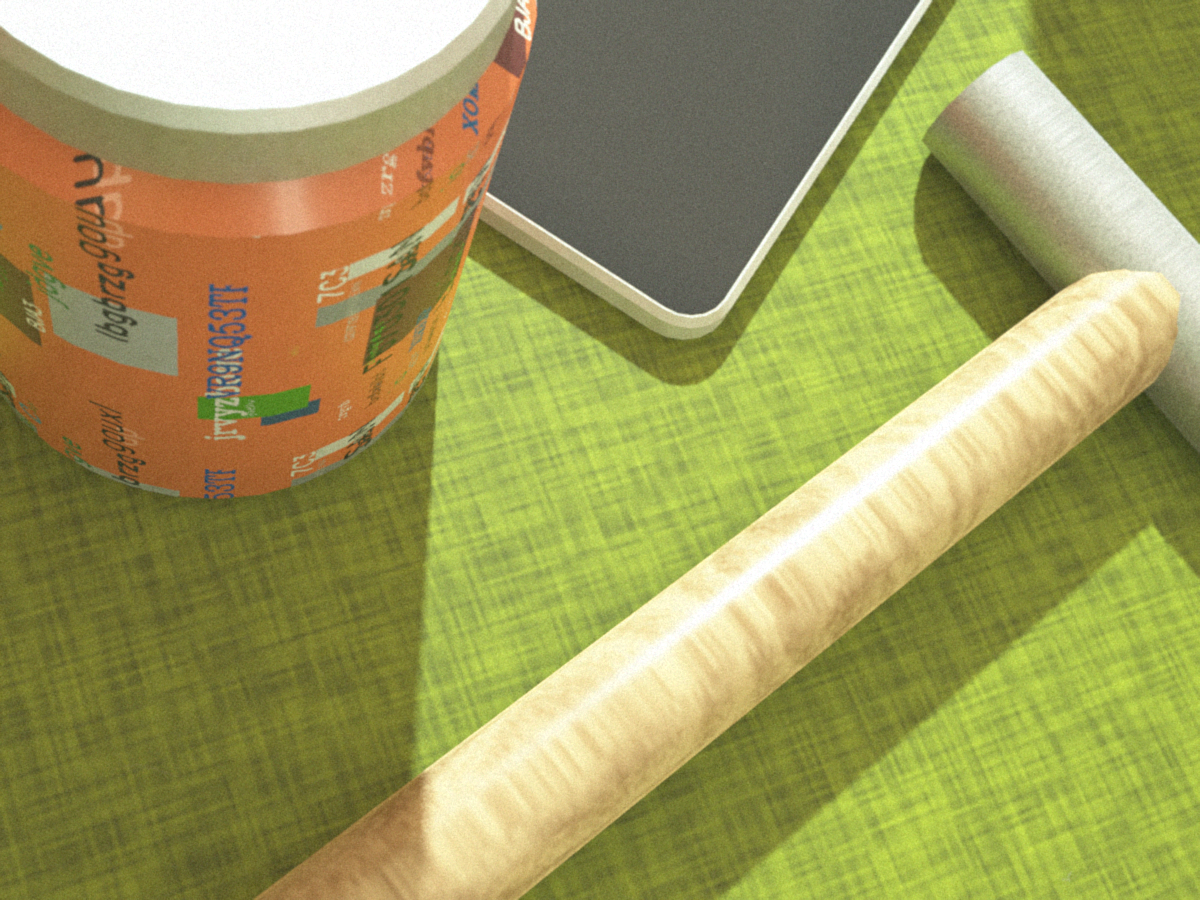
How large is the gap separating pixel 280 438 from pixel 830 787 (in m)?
0.114

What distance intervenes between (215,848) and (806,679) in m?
0.107

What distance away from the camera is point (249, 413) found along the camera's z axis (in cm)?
25.7

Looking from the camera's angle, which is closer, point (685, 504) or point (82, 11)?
point (82, 11)

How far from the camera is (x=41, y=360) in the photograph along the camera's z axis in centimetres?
25.2

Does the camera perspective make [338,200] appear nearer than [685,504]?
Yes

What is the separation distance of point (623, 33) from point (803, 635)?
0.131m

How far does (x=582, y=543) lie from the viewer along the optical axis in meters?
0.306

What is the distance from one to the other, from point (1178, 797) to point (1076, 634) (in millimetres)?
35

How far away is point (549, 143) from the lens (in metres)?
0.327

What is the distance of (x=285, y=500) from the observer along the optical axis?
297 mm

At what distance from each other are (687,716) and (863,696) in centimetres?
4.7

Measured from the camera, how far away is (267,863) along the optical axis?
27.3 centimetres

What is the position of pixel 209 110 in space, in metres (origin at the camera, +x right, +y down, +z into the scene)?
(-0.044, -0.038, 0.190)

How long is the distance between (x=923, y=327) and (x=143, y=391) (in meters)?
0.161

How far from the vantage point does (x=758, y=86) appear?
1.125 ft

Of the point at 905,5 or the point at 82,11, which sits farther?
the point at 905,5

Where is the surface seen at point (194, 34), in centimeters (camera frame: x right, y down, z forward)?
(-4.6, -4.7, 19.3)

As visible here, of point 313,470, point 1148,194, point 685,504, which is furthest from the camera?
point 1148,194

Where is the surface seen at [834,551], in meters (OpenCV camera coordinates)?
(0.040, 0.017, 0.288)

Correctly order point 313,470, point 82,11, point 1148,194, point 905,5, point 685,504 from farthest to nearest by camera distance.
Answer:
point 905,5 > point 1148,194 > point 685,504 > point 313,470 > point 82,11

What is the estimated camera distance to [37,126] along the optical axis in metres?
0.198

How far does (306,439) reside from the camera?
0.274 m
